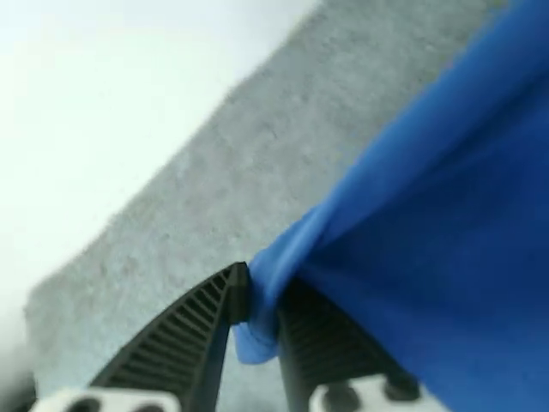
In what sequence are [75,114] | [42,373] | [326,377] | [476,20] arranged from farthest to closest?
[42,373]
[75,114]
[476,20]
[326,377]

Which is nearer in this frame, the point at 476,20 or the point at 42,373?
the point at 476,20

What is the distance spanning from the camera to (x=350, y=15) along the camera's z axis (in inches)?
9.73

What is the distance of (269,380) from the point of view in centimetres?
24.9

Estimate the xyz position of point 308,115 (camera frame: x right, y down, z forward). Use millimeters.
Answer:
(27, -56, 253)

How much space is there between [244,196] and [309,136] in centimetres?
6.4

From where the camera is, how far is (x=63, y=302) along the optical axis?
399 millimetres

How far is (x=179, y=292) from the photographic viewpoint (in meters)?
0.31

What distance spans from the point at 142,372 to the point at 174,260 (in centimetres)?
23.5

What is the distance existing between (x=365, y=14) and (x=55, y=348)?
0.42 m

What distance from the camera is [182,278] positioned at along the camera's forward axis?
0.30 metres

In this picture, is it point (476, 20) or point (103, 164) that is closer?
point (476, 20)

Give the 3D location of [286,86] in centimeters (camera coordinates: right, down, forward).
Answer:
(1.3, -7.9, 26.7)

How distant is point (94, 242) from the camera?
384mm

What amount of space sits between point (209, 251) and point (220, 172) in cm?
6.0

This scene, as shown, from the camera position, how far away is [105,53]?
0.840 ft

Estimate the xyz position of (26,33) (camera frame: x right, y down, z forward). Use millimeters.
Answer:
(-139, -98, 226)

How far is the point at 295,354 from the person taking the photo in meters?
0.09

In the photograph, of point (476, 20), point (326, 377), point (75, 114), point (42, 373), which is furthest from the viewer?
point (42, 373)

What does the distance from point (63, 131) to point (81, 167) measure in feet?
0.15

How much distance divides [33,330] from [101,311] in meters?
0.13

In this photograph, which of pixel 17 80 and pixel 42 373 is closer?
pixel 17 80

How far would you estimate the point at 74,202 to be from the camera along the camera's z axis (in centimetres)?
35.4
